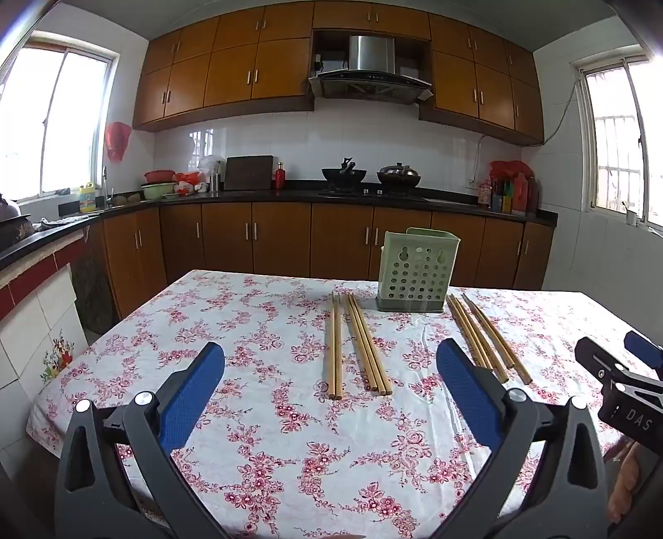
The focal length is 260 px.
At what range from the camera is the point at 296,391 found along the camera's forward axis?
0.826ft

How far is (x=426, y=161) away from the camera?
6.181 ft

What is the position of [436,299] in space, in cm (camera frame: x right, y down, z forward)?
(19.1, 5.4, 43.3)

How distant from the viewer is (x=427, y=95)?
4.746ft

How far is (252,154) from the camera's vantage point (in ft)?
6.30

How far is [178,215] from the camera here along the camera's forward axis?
60.09 inches

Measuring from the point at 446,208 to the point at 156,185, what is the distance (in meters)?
2.21

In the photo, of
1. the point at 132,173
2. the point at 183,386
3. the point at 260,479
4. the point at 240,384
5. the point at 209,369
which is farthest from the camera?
the point at 132,173

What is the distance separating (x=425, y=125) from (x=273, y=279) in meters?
1.97

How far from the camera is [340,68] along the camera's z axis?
1.64 m

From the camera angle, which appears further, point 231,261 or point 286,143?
point 286,143

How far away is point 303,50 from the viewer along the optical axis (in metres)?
1.31

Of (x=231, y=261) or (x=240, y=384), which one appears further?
(x=231, y=261)

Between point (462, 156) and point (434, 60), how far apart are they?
0.87m

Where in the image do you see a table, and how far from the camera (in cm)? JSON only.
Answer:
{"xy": [257, 435], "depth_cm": 19.1}

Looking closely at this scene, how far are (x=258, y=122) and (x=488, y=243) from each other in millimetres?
2014

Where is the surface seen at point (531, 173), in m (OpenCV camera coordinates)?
(1.762, -0.841, 1.609)

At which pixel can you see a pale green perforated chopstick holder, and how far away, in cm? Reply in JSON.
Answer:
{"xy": [417, 272], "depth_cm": 41.4}

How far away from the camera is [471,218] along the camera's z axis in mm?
1467
